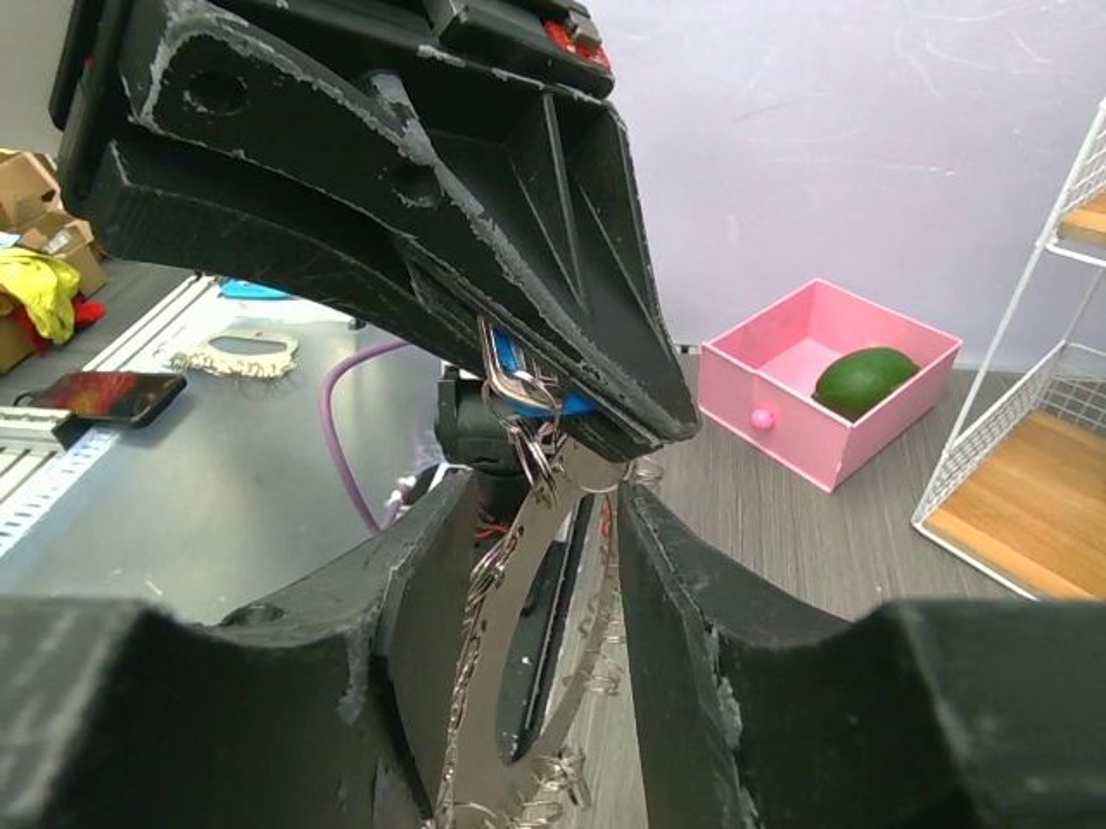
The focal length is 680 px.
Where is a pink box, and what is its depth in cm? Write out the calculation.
Pixel: (743, 392)
Endpoints: (746, 323), (909, 426)
Size in pixels = sqrt((909 - 746)**2 + (426 - 323)**2) = 193 px
Actual size ~ 16.7 cm
Depth = focal length * actual size / size in pixels = 680 * 16.7 / 193 = 58.8 cm
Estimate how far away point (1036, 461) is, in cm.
54.5
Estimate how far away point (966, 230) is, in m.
0.640
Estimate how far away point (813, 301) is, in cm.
67.2
